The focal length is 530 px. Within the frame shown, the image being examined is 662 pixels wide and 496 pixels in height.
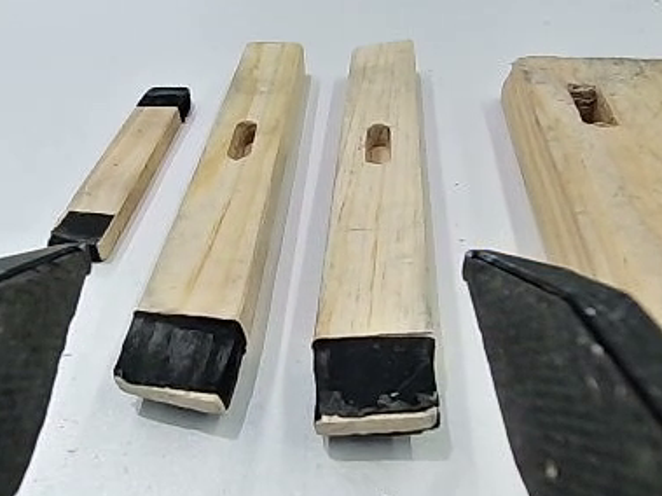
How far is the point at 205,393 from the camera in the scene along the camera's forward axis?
0.508ft

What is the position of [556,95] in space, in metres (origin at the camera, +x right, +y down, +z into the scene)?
(0.105, -0.072, 0.255)

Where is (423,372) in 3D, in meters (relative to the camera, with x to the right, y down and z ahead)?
(0.026, 0.036, 0.155)

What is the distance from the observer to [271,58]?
0.998 feet

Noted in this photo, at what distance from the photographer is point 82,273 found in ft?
0.304

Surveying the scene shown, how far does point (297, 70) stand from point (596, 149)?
6.24 inches

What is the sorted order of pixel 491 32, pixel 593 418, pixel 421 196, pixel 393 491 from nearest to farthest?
pixel 593 418 < pixel 393 491 < pixel 421 196 < pixel 491 32

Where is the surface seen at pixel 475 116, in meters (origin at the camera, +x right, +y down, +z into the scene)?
(0.079, -0.073, 0.295)

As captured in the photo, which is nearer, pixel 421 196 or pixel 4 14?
pixel 421 196

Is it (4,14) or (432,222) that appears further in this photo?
(4,14)

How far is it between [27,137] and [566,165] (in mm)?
280

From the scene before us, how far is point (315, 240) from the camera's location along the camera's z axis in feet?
0.752

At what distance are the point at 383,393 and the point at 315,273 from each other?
7.5 centimetres

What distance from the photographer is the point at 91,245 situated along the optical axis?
21.2 cm

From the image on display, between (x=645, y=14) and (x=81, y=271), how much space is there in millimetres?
425

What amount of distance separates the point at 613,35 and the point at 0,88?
40.7 centimetres

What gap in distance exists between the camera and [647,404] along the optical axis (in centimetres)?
5.6

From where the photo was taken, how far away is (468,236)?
22.9cm

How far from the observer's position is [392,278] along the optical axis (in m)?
0.181

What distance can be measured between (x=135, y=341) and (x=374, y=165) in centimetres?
12.2

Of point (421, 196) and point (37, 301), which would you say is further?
point (421, 196)

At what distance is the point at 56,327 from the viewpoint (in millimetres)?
84

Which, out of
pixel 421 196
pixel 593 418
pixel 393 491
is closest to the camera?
pixel 593 418
